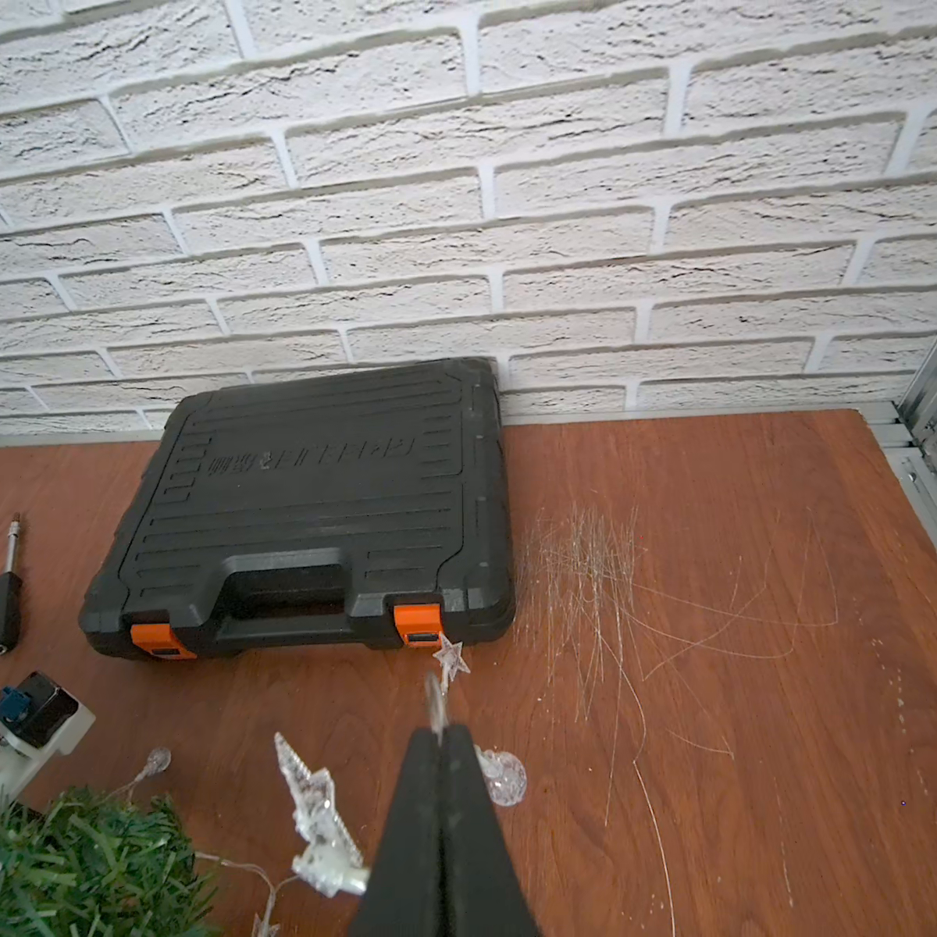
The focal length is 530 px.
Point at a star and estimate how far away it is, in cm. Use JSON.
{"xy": [450, 655], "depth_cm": 42.5}
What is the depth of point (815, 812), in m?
0.340
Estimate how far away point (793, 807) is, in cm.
34.3
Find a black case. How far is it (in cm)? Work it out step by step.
Location: (320, 502)
Edges: (121, 521), (506, 498)
Apparent span = √((506 − 121)² + (521 − 498)²) = 386 px
Physical span ≈ 35.9 cm
Distance from the camera = focal length × physical span / apparent span = 530 × 35.9 / 386 = 49.3 cm
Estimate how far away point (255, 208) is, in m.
0.467
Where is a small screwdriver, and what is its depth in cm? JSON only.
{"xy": [2, 622], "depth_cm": 52.5}
